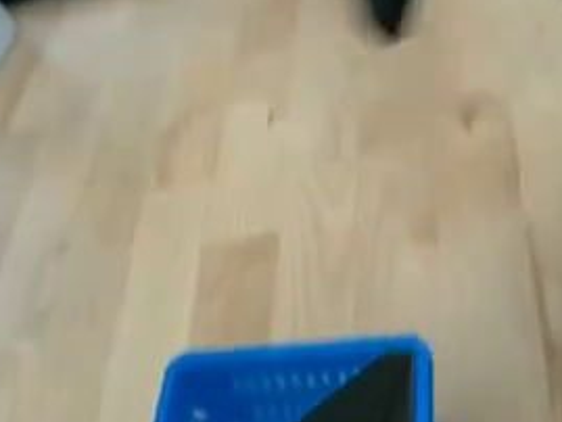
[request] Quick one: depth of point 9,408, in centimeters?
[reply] 40.2 cm
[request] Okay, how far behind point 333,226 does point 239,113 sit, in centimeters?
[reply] 8.4 cm
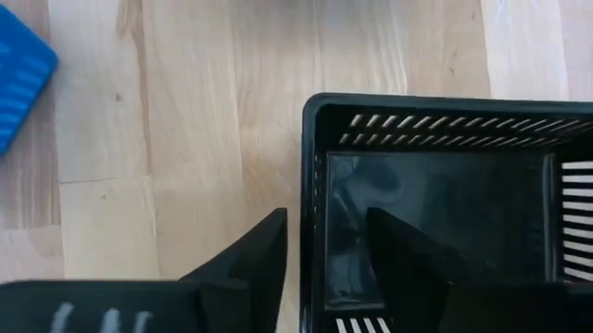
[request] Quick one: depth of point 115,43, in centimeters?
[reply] 15.5 cm
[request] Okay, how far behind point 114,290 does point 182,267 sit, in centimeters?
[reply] 11.8 cm
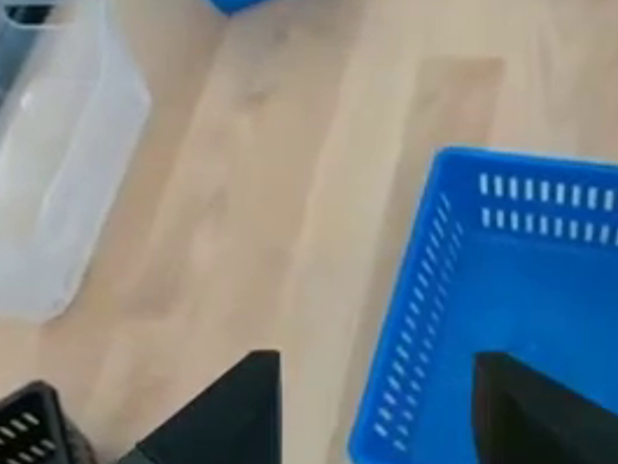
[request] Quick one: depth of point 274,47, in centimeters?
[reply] 49.3 cm
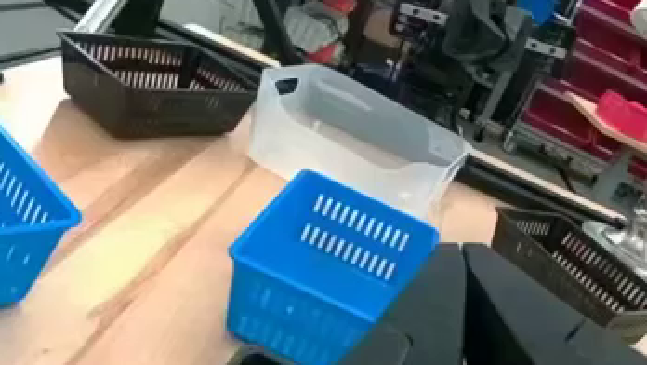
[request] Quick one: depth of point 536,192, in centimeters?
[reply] 77.5 cm
